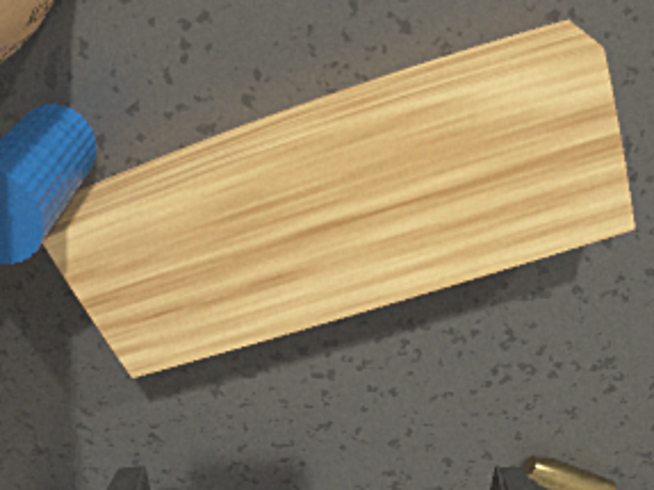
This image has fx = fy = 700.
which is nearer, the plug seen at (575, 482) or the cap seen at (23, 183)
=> the cap
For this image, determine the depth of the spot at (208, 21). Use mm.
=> roughly 126 millimeters
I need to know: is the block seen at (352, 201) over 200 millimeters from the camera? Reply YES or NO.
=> NO
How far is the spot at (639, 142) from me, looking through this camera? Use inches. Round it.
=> roughly 5 inches
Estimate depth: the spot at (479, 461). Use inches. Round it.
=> roughly 7 inches
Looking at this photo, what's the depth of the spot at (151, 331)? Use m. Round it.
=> roughly 0.14 meters
